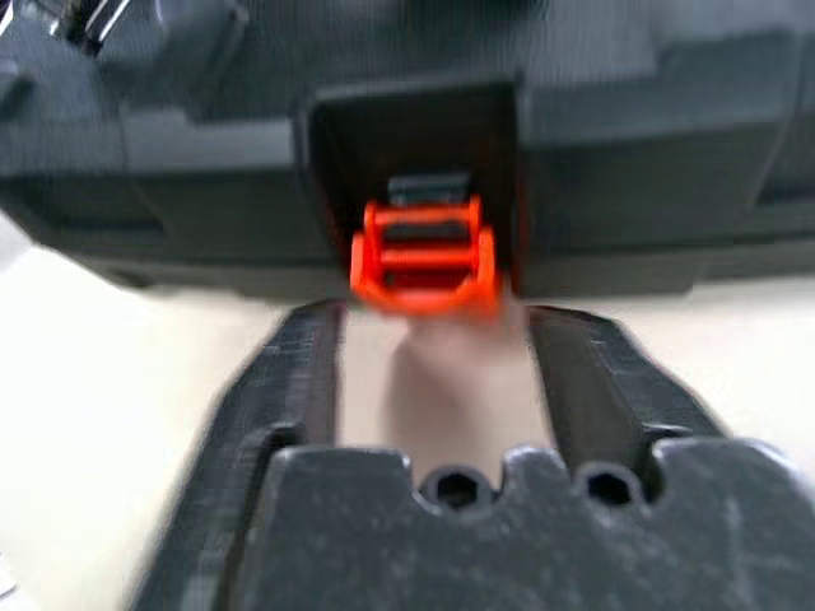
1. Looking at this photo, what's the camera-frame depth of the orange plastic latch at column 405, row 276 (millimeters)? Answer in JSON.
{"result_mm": 106}
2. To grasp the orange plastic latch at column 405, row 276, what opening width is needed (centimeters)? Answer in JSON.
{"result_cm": 2.7}
